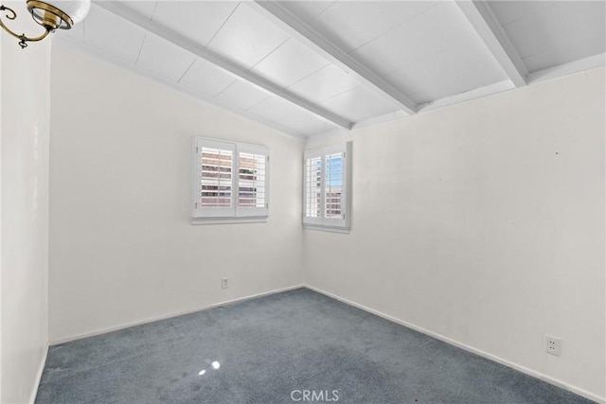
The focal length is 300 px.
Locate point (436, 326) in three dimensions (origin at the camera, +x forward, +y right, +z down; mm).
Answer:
(2641, 1196, 1115)

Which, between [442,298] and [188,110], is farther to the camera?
[188,110]

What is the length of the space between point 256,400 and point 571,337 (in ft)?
6.75

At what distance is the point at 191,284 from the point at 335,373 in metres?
1.84

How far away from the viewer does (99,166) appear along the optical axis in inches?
105

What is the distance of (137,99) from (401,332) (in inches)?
131

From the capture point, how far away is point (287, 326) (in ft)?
9.40

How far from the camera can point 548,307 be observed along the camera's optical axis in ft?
6.60

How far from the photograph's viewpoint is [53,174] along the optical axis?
2.44 metres

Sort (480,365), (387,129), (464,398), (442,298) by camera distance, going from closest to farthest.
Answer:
(464,398)
(480,365)
(442,298)
(387,129)

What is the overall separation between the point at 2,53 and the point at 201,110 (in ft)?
7.36

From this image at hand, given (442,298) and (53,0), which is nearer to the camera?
(53,0)

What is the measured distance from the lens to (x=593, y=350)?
6.03ft

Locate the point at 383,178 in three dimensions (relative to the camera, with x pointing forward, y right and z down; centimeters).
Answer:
(314, 85, -25)

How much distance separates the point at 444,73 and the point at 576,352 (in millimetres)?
2080

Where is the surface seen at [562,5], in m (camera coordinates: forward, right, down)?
(1.51, 1.33, -1.01)

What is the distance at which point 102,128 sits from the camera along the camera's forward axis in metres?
2.67

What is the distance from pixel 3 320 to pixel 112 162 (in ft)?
6.18

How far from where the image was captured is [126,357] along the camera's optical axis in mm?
2285

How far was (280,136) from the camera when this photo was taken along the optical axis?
12.9 feet

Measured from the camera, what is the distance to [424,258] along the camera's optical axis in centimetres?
275

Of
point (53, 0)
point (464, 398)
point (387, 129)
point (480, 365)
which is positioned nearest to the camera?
point (53, 0)
